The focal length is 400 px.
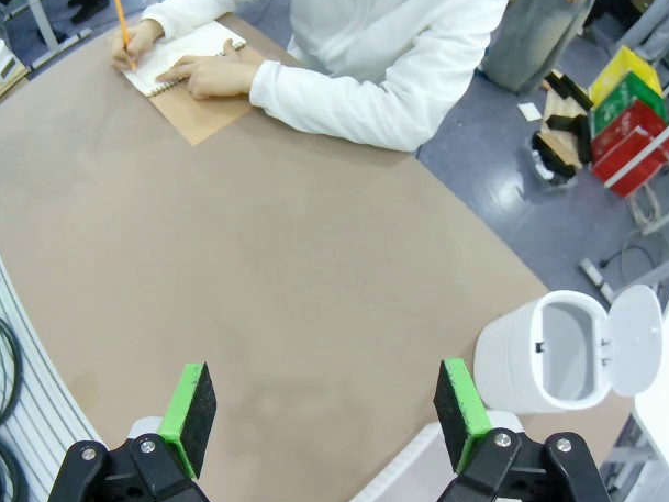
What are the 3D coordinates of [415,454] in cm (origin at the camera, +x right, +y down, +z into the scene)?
(9.0, 22.4, 39.6)

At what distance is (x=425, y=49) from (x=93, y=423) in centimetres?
67.5

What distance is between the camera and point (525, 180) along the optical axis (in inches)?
70.30

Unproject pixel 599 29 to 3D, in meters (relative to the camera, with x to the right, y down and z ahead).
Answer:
(2.436, -2.052, 2.681)

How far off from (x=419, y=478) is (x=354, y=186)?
40.6 centimetres

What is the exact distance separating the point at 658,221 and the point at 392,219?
2059 millimetres

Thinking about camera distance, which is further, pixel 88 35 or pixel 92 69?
pixel 88 35

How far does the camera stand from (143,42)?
1.901 ft

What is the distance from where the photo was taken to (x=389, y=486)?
389mm

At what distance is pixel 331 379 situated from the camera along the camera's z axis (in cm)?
46.5

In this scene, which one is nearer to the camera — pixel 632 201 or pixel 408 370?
pixel 408 370

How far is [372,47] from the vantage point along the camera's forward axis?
62.1 centimetres

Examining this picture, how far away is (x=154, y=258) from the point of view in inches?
19.28

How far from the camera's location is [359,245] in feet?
1.76

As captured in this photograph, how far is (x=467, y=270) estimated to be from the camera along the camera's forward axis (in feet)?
1.79

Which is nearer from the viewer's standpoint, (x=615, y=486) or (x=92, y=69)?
(x=92, y=69)

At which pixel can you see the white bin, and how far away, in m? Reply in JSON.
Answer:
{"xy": [552, 364], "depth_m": 0.477}

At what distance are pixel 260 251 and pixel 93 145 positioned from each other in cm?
33.4
